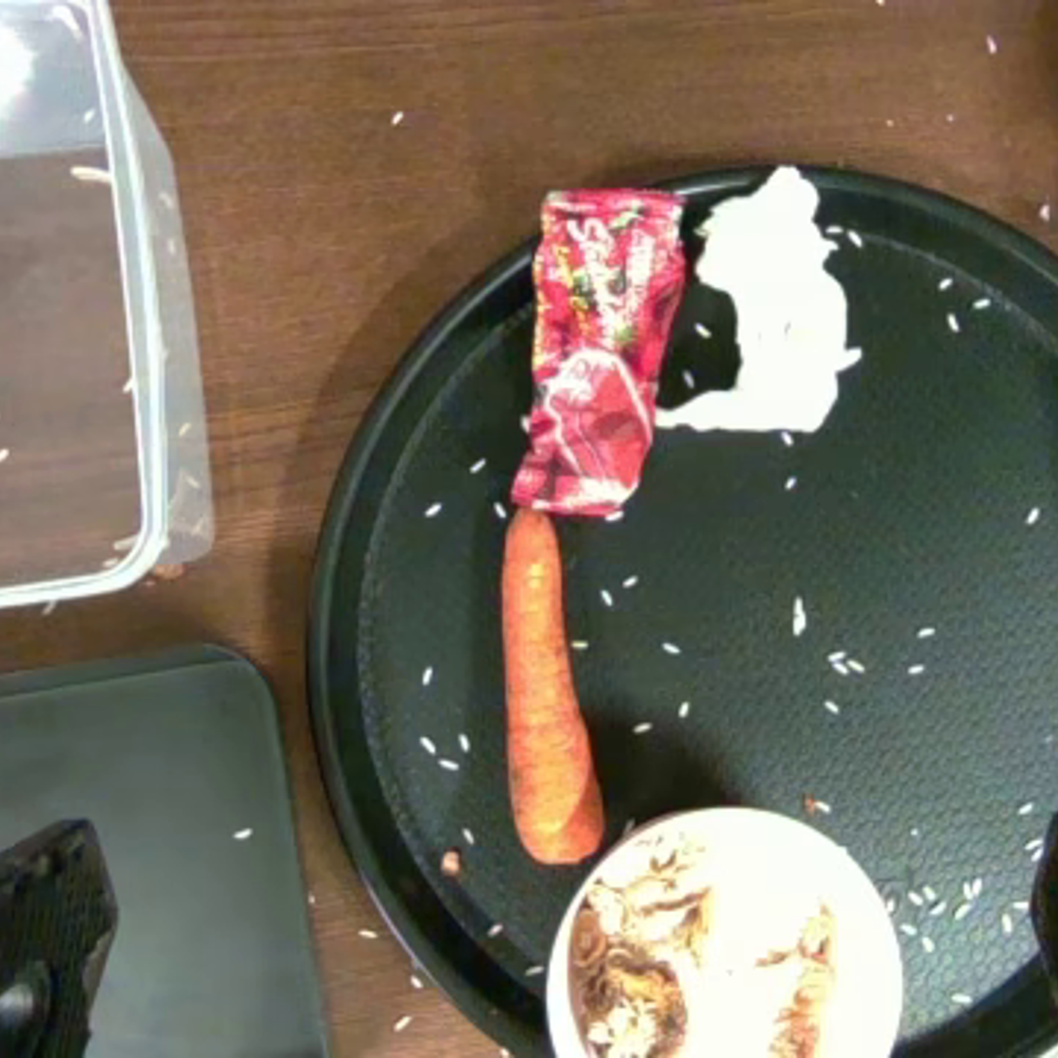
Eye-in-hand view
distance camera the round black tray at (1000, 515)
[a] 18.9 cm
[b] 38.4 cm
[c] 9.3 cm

[b]

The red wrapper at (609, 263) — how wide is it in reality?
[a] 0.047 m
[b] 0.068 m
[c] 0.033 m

[a]

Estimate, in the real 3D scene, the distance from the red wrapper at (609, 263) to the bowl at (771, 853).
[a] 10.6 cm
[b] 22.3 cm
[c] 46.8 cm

[b]

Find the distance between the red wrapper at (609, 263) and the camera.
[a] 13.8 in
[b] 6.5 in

[a]

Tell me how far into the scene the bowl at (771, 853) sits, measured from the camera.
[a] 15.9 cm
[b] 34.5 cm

[b]

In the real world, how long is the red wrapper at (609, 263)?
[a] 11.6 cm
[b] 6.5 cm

[a]

